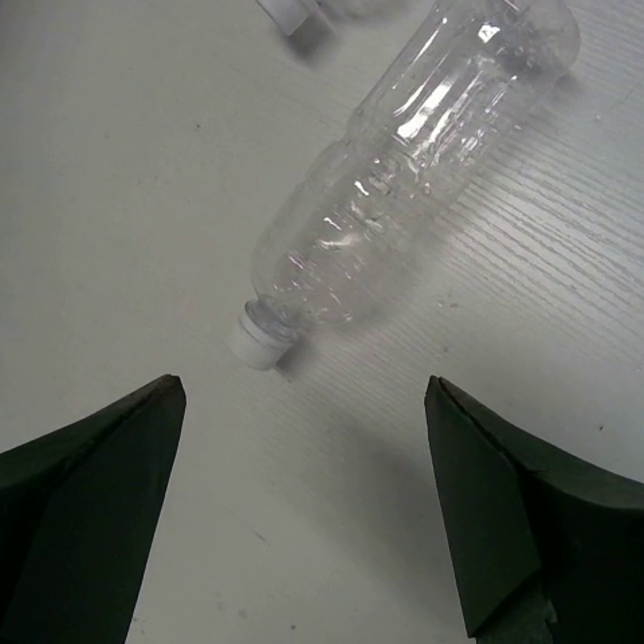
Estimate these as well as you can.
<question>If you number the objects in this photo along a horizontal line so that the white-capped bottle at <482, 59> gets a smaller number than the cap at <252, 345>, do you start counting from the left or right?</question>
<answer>Right</answer>
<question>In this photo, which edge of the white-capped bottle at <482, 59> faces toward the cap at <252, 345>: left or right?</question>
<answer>Left</answer>
